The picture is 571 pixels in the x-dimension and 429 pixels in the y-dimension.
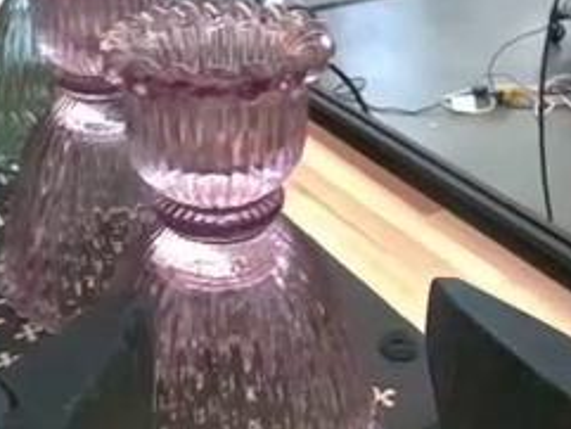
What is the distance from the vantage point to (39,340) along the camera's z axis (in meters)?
0.197

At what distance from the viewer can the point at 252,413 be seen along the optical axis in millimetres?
143

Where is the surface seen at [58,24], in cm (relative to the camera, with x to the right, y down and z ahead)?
(-5.4, -4.5, 17.6)

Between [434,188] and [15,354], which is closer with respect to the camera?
[15,354]

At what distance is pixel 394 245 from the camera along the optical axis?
0.459 meters

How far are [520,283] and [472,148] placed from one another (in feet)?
6.534

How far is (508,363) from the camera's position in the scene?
0.085 metres

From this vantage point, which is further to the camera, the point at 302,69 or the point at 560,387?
the point at 302,69

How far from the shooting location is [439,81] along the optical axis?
2.741 m

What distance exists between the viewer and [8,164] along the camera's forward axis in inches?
10.25

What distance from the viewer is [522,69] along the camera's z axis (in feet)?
9.290

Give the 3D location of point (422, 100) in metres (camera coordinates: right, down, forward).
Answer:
(0.455, -0.383, 2.615)

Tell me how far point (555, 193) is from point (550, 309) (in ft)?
5.999

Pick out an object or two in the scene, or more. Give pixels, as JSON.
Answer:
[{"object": "pink glass holder", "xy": [231, 283]}]

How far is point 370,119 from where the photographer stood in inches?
22.75

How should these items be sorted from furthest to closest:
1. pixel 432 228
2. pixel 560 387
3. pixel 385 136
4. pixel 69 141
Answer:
1. pixel 385 136
2. pixel 432 228
3. pixel 69 141
4. pixel 560 387

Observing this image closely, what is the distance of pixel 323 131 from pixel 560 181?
1.788m

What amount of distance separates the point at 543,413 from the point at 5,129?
220 millimetres
